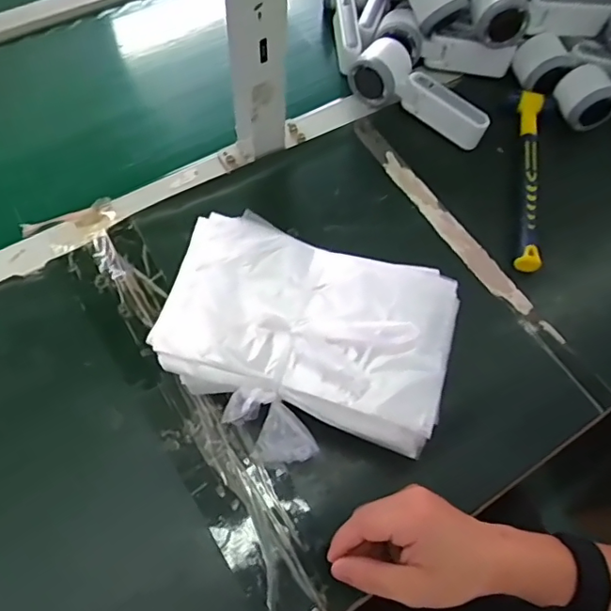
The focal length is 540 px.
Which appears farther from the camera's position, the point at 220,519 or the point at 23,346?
the point at 23,346

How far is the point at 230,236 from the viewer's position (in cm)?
47.3

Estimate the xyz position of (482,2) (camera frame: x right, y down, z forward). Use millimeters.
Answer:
(198, -338, 604)

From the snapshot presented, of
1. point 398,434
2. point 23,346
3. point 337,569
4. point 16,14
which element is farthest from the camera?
point 16,14

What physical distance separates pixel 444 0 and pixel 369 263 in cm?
33.8

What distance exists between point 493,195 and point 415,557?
37.9 centimetres

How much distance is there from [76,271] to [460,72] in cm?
49.8

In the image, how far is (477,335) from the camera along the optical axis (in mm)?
549

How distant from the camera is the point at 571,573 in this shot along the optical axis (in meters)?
0.389

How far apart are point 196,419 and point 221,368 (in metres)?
0.070

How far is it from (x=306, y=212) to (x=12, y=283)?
0.965 feet

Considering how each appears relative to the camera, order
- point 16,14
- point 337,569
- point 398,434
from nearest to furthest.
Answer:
point 337,569, point 398,434, point 16,14

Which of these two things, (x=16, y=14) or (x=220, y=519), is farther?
(x=16, y=14)

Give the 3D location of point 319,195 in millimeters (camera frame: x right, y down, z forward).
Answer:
(15, -119, 584)

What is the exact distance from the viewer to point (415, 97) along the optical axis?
609mm

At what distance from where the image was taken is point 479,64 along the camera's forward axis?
65.0cm

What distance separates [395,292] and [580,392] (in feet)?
0.651

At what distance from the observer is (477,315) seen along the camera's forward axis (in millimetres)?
549

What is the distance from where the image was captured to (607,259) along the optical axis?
64.8 centimetres

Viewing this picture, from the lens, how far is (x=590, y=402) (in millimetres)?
495

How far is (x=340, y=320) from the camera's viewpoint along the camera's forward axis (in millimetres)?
454

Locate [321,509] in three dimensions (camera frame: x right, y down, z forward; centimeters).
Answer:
(1.3, 16.4, 43.5)
